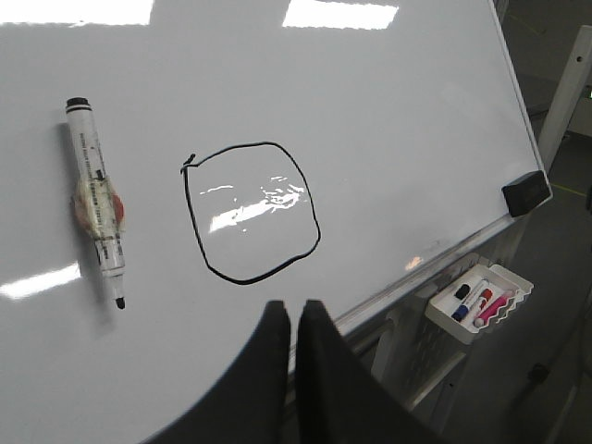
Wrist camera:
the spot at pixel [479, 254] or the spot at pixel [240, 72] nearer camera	spot at pixel [240, 72]
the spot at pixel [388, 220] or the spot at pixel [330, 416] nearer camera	spot at pixel [330, 416]
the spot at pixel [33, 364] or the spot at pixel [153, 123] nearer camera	spot at pixel [33, 364]
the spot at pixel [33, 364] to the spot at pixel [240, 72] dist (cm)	27.9
